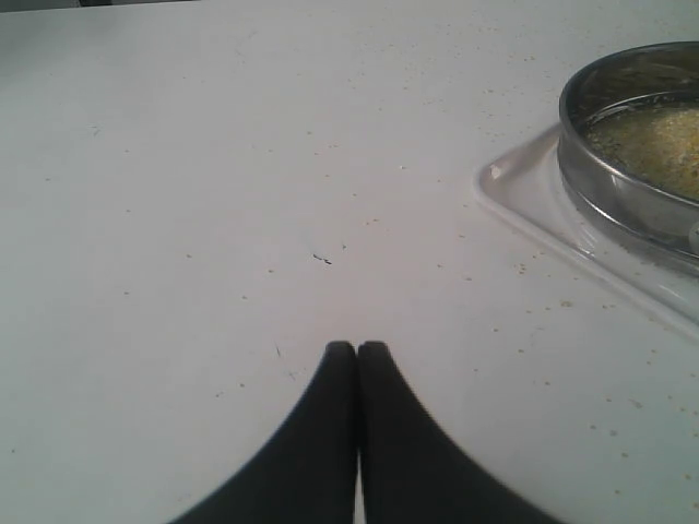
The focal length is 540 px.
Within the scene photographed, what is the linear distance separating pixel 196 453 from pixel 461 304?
154mm

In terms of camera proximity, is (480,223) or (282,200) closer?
(480,223)

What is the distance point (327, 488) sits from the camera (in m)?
0.066

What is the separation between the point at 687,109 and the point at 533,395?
0.270 meters

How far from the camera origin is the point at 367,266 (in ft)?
1.054

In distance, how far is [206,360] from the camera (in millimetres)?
281

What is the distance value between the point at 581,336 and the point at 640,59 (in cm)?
23.1

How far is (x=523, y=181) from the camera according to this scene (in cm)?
36.7

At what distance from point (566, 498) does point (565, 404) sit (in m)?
0.043

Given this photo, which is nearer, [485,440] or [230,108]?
[485,440]

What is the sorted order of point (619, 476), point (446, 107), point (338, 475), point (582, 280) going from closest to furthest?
1. point (338, 475)
2. point (619, 476)
3. point (582, 280)
4. point (446, 107)

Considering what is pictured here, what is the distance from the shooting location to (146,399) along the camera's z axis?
0.874 feet

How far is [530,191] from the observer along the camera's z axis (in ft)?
1.179

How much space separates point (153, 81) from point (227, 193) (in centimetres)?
20.8

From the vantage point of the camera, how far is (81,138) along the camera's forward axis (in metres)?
0.450

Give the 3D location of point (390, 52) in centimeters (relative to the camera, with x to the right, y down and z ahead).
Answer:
(4.2, -18.1, 52.8)

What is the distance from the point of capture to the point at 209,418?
0.256 metres

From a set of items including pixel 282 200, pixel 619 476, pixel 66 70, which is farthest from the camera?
pixel 66 70

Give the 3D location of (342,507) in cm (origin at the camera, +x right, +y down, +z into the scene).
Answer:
(-0.1, 3.1, 6.3)

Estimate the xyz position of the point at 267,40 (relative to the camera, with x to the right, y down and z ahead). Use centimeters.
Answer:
(-8.5, -20.8, 57.0)

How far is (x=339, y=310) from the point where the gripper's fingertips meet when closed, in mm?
179

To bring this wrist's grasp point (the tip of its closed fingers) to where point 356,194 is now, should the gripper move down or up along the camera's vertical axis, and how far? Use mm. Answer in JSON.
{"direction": "up", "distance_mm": 62}

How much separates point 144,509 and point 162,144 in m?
0.287

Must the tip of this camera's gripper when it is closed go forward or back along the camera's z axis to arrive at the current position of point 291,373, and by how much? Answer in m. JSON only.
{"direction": "forward", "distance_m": 0.151}

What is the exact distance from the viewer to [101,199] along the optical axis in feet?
1.269

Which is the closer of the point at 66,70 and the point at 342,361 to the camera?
the point at 342,361

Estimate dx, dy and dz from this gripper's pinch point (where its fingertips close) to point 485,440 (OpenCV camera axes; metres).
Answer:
(0.059, 0.058, 0.120)
